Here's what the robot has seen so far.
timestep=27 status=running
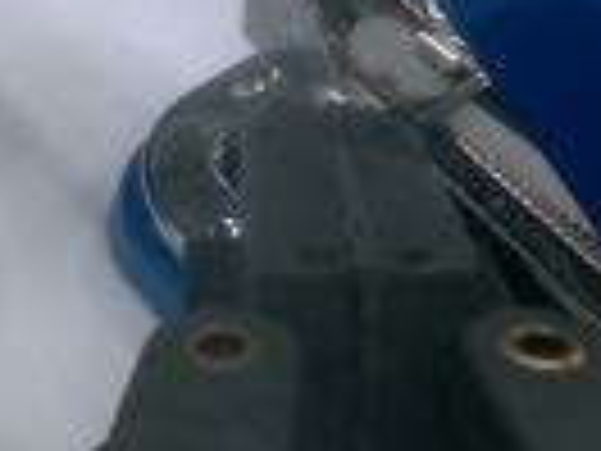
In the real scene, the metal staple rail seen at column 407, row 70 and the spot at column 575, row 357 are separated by 5.6 cm, point to point.
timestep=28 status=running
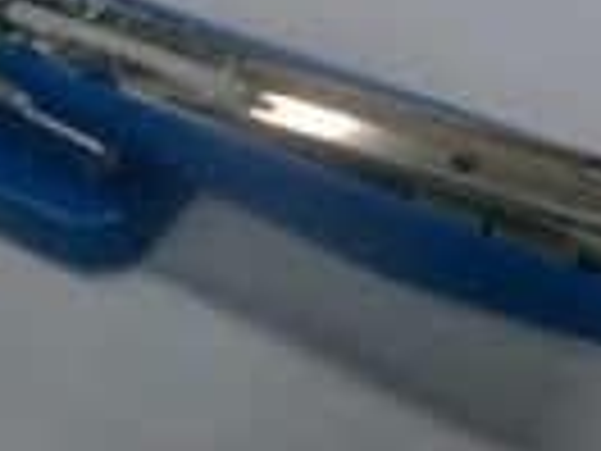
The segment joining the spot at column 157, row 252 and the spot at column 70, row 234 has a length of 1.6 cm.
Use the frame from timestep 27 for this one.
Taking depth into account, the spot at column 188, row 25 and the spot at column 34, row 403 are 6.6 cm apart.
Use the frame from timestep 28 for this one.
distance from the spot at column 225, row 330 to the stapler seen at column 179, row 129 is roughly 3.5 cm
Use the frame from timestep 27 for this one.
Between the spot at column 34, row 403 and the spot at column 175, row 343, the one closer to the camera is the spot at column 175, row 343.
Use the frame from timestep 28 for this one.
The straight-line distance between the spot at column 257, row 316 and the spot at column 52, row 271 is 3.8 cm.
